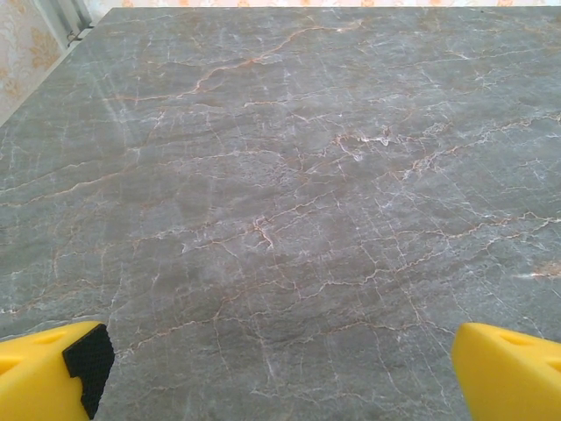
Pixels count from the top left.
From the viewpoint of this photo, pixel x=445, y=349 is 15.3 centimeters away.
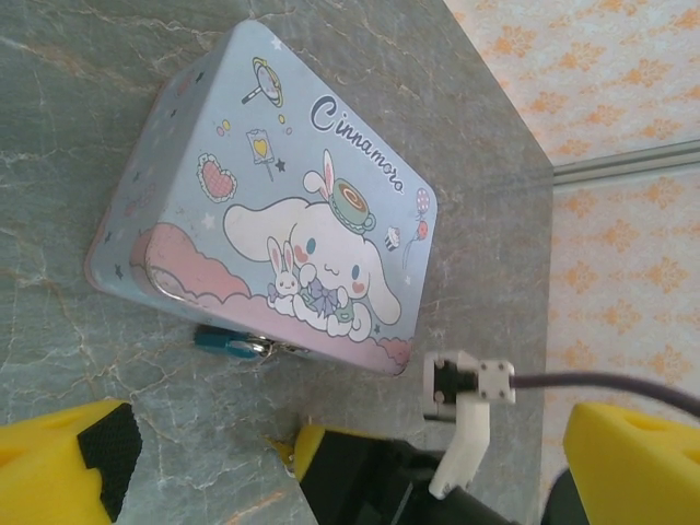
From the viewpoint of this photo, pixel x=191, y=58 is 24.8 centimeters away.
